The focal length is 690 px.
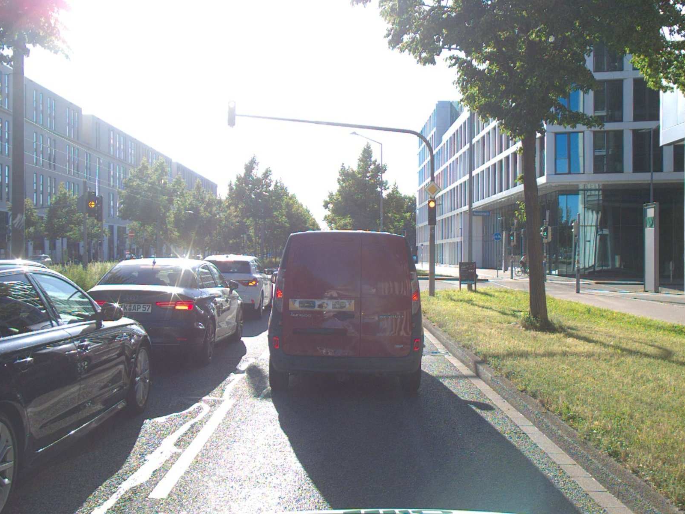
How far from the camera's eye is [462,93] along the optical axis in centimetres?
1468

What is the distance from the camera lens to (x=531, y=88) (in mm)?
12961

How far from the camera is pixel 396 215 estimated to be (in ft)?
227

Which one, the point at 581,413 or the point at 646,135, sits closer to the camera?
the point at 581,413

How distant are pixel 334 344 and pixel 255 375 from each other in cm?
168

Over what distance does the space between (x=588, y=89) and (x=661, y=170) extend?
38.4 m

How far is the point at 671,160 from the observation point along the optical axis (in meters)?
47.2

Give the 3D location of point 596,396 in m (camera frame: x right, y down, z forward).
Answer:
(2.53, 1.33, 6.83)

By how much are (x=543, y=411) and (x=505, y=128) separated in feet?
27.5

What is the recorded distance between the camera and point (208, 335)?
372 inches

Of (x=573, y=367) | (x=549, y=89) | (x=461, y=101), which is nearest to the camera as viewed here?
(x=573, y=367)

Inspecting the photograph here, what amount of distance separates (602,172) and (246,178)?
34212 millimetres

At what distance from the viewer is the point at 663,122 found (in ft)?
109

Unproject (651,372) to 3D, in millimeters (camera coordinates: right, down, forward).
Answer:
(3763, 1342, 8320)

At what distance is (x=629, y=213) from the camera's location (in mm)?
52472

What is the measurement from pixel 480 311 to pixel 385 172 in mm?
51239

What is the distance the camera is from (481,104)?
14.1 metres

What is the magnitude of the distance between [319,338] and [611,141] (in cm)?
4595

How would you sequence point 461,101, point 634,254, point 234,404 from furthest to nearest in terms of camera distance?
point 634,254 > point 461,101 > point 234,404

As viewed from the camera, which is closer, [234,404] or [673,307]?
[234,404]

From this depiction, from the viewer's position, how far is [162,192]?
76.6 m

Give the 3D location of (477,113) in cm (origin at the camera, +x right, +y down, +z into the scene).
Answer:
(278, -282, 1420)

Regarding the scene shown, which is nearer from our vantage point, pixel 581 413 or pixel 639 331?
pixel 581 413
